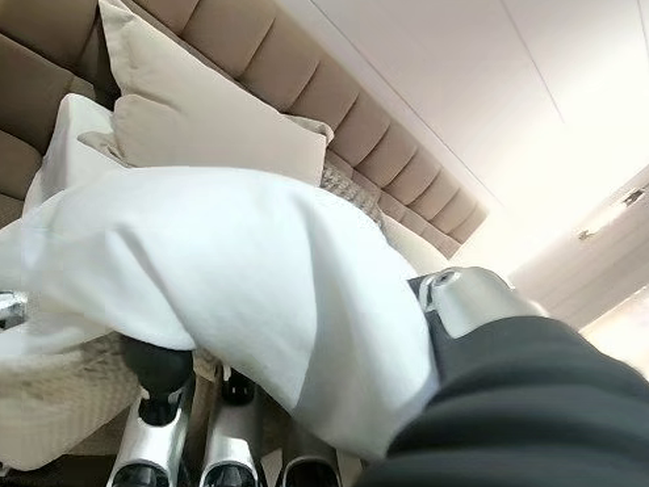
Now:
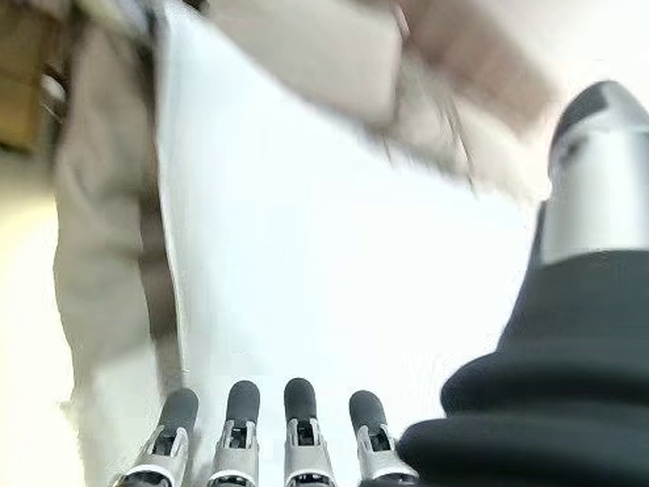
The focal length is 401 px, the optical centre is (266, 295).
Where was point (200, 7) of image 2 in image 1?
[115, 105]
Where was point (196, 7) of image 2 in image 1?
[110, 105]
